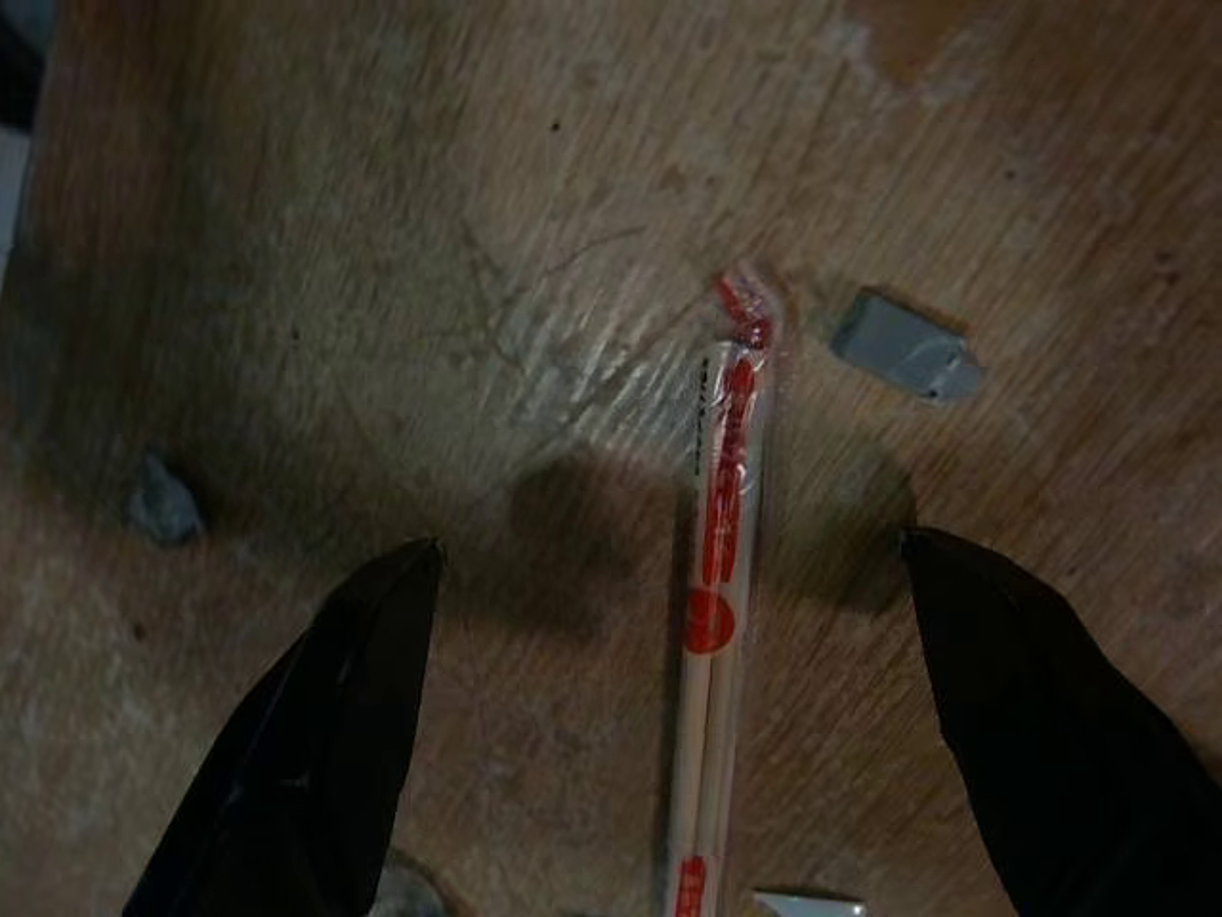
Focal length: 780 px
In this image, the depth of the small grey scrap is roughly 102 mm.
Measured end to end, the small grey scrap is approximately 19 mm.
